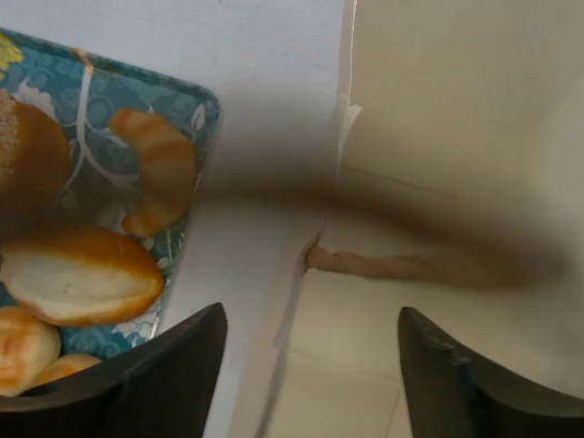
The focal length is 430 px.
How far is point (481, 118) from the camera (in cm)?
38.8
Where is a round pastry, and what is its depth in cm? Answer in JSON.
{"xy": [64, 366], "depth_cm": 37.8}
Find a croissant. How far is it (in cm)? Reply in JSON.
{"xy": [164, 150], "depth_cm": 37.0}
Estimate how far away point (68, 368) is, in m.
0.375
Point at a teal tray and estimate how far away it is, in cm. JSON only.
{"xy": [45, 76], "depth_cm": 41.7}
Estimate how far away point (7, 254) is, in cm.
36.9
